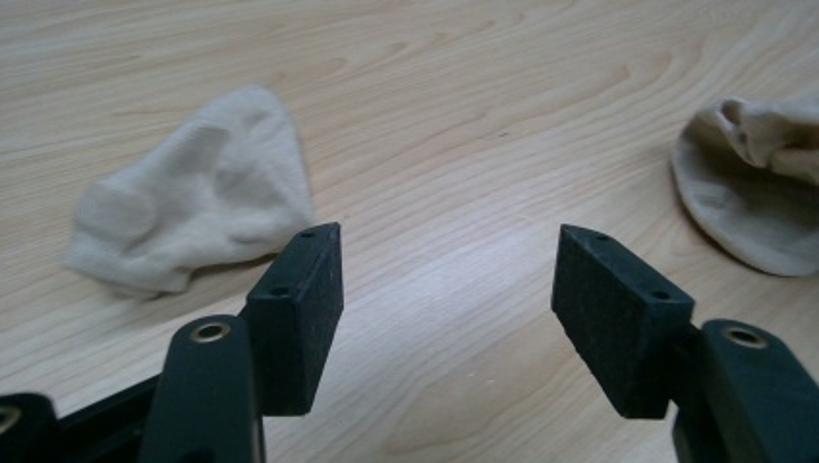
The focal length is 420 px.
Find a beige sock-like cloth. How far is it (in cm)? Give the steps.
Location: (746, 149)
Endpoints: (745, 101), (745, 261)
Size in pixels = 261 - 101 = 160 px
True size ≈ 8.0 cm
Depth = focal length * true size / size in pixels = 420 * 8.0 / 160 = 21.0 cm
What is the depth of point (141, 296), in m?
0.160
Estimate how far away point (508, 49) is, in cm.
31.0
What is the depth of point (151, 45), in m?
0.277
